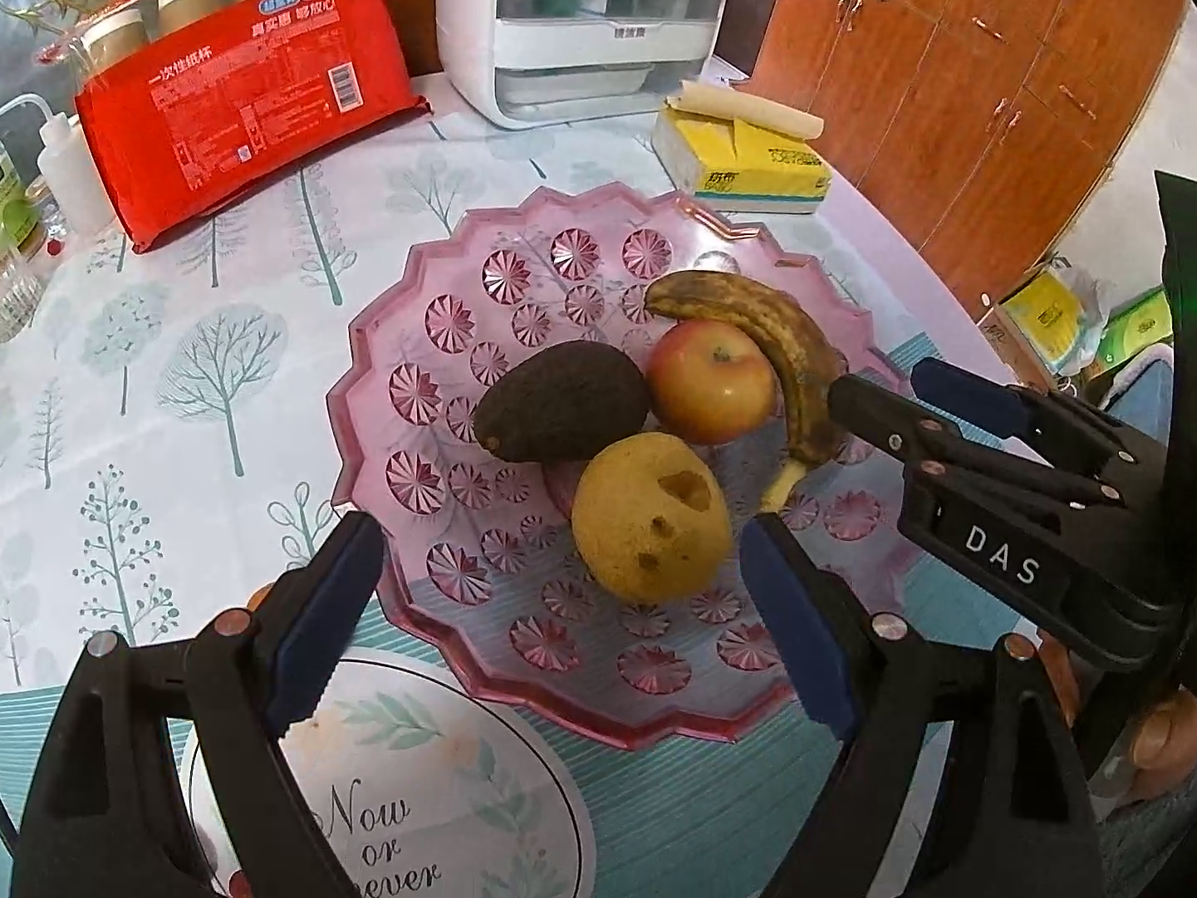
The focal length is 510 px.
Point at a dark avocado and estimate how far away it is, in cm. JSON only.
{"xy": [574, 399], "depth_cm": 22.2}
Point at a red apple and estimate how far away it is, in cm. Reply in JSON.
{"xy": [708, 376], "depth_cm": 22.9}
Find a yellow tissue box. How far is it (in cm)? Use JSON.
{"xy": [726, 163], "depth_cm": 35.2}
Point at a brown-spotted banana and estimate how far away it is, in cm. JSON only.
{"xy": [796, 346], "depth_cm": 23.8}
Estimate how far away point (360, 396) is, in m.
0.20
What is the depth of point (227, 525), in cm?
22.2
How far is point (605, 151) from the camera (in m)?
0.42
